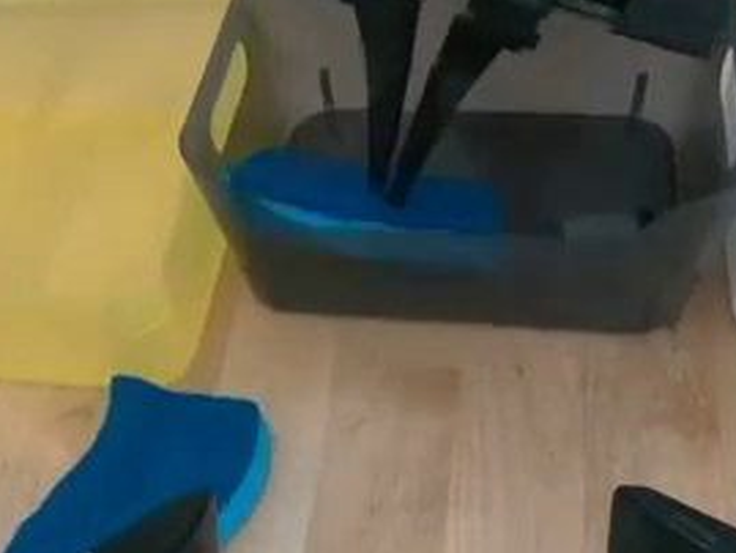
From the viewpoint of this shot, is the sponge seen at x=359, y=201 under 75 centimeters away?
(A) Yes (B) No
A
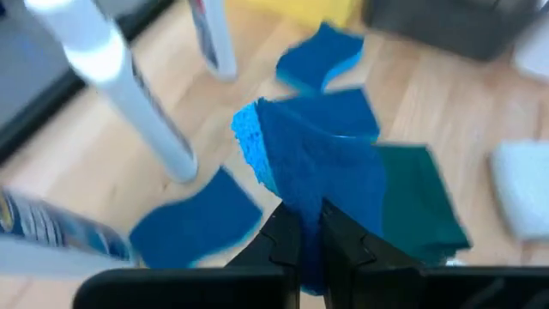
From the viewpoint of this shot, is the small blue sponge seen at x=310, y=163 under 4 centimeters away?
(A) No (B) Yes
A
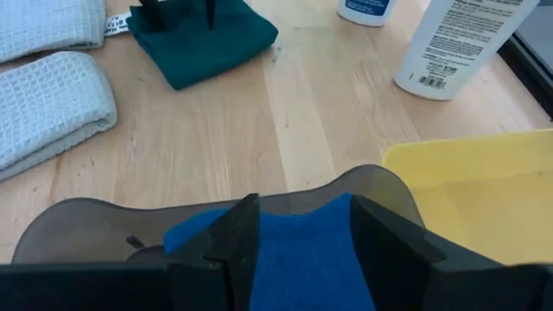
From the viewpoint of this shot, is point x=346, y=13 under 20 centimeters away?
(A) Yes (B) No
B
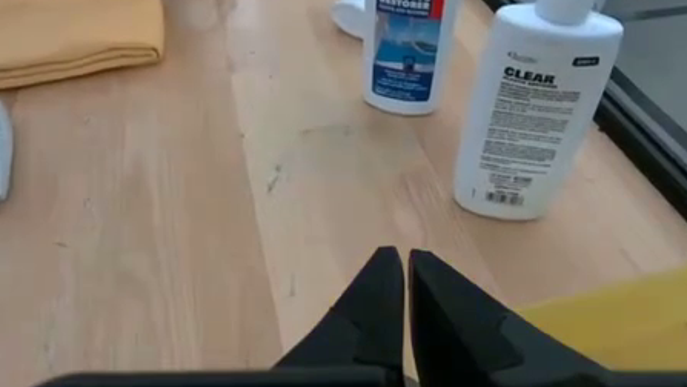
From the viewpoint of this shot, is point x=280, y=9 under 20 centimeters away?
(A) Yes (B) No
B
